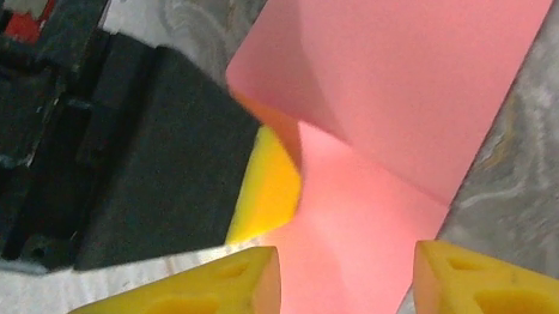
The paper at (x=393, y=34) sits 0.091m from the gripper's fingertips.
